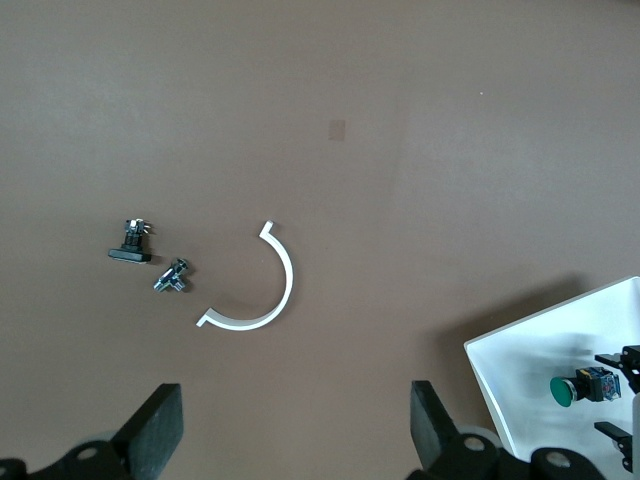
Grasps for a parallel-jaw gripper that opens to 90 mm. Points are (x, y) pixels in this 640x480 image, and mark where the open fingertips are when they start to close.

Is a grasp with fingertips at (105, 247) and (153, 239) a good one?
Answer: Yes

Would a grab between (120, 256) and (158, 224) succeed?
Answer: No

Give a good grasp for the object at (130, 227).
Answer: [[108, 244], [154, 246]]

